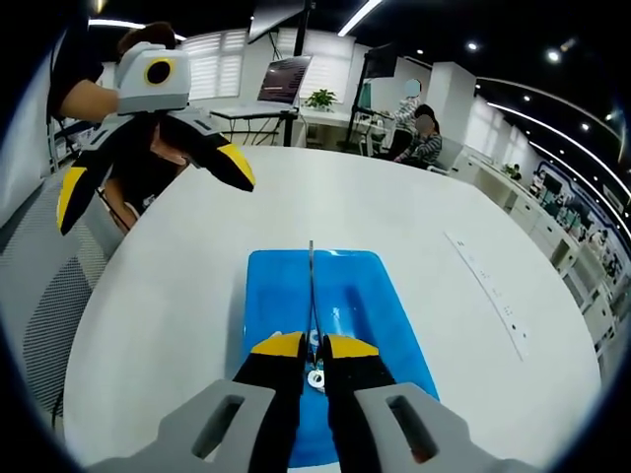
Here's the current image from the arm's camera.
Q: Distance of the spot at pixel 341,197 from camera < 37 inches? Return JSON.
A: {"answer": true}
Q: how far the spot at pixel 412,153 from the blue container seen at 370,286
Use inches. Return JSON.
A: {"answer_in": 80.7}
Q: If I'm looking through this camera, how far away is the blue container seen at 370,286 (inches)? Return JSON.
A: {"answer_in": 7.8}
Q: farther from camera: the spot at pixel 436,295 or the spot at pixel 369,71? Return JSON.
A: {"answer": "spot at pixel 369,71"}
